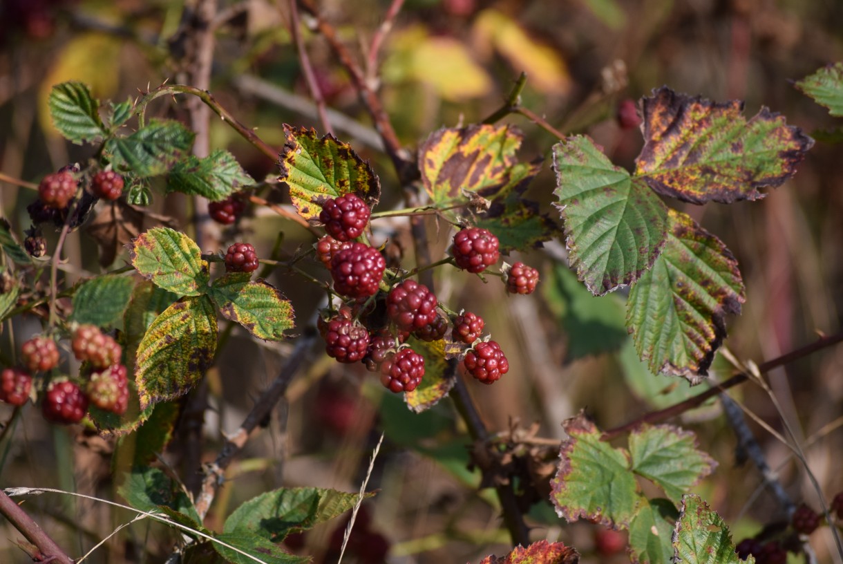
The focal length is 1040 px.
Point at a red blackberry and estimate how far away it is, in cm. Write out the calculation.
Position in the image: (357, 271)
Endpoints: (336, 291), (376, 251)
Size in the image = sqrt((376 - 336)**2 + (291 - 251)**2) = 57 px
Physical size ~ 1.3 cm
Distance from the camera = focal length * physical size / size in the image = 1040 * 1.3 / 57 = 23.7 cm
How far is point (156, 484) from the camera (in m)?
0.30
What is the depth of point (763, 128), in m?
0.30
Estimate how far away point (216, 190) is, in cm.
27.6
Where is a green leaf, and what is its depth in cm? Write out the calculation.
Position in the image: (715, 148)
Endpoints: (644, 142), (804, 157)
Size in the image = sqrt((804 - 644)**2 + (157 - 142)**2) = 161 px
Physical size ~ 4.6 cm
Distance from the camera = focal length * physical size / size in the image = 1040 * 4.6 / 161 = 29.7 cm
